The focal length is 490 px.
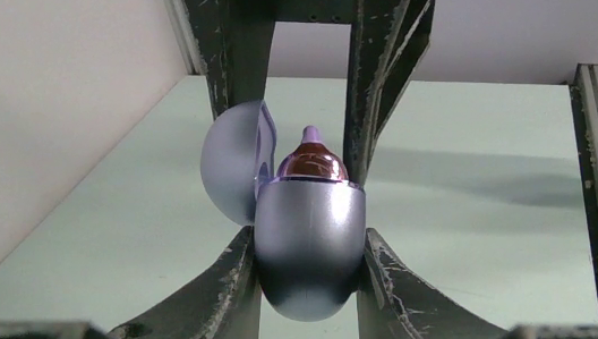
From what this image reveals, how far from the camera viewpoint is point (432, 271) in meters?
0.52

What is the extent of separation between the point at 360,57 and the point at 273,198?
5.8 centimetres

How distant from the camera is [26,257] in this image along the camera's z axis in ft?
2.13

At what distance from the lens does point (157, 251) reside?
61.7 cm

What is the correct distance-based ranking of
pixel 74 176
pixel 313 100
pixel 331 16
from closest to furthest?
pixel 331 16
pixel 74 176
pixel 313 100

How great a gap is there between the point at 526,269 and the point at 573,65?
1.482 ft

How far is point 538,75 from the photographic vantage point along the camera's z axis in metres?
0.82

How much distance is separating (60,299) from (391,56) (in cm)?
56.0

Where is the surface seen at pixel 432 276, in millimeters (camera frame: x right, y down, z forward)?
(144, 115, 517)

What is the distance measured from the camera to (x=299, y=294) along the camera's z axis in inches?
3.67

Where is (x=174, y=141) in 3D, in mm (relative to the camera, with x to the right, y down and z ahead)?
(-204, -46, 816)

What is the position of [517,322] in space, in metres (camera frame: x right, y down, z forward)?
(0.211, 0.148, 0.458)

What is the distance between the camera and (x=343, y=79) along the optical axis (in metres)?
0.88

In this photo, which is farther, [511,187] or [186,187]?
[186,187]

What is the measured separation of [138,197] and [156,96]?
290 millimetres

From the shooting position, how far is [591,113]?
680mm

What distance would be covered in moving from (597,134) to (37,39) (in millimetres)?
784

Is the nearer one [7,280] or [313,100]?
[7,280]

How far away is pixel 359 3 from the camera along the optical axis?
0.469 feet

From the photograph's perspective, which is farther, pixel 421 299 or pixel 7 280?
pixel 7 280

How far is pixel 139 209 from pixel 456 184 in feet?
1.42

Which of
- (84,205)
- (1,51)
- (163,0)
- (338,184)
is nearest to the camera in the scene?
(338,184)

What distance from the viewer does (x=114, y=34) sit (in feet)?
2.70
